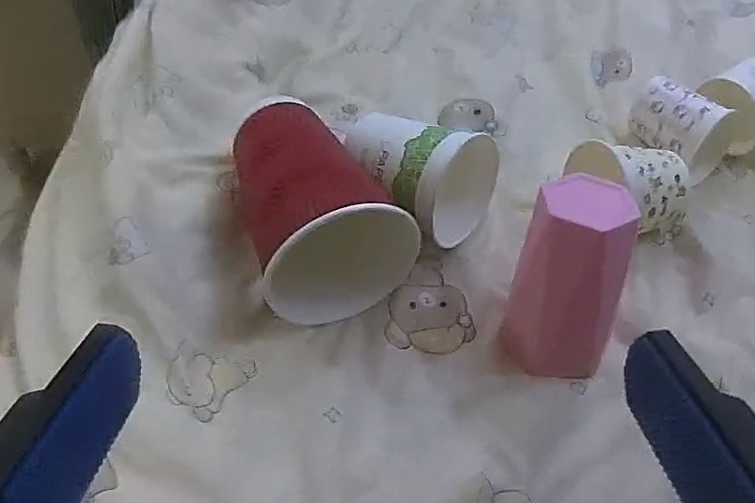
how long the red cup at 332,244 is? (in inches) Return JSON.

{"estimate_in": 4.9}

how wide would u say the red cup at 332,244 is
(in inches) Return JSON.

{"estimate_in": 2.8}

Find the distance between the pink hexagonal cup at 581,236 and the camera. (in inches) Return JSON.

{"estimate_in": 9.8}

